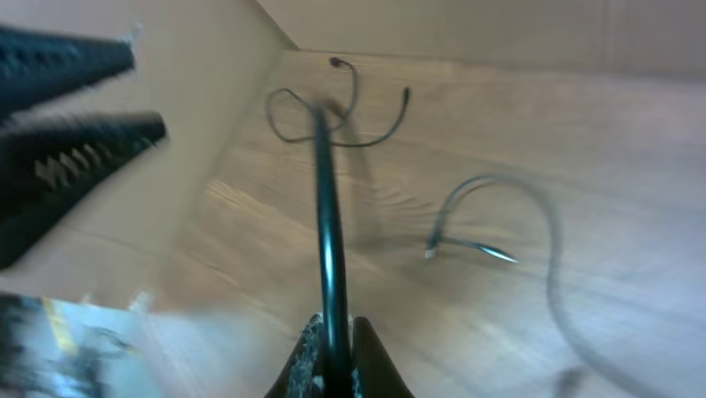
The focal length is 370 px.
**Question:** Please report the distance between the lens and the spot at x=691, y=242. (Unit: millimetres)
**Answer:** Somewhere near 392 millimetres.

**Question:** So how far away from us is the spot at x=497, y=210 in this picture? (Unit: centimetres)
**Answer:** Approximately 51.3 centimetres.

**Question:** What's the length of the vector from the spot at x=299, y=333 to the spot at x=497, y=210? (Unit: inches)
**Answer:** Somewhere around 14.4 inches.

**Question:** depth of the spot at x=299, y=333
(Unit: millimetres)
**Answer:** It's about 611 millimetres away.

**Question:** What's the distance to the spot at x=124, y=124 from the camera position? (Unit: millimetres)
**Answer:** Roughly 163 millimetres.

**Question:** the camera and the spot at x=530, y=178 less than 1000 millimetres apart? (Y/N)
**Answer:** Y

